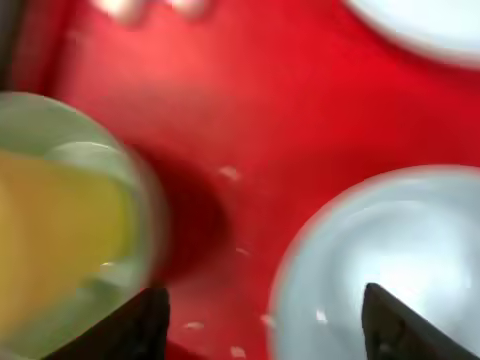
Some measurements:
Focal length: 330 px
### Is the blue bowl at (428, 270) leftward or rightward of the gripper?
Right

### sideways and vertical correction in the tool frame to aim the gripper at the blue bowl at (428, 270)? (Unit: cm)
Right: 7.8 cm, down: 3.3 cm

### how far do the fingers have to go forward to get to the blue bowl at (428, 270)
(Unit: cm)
Around 5.1 cm

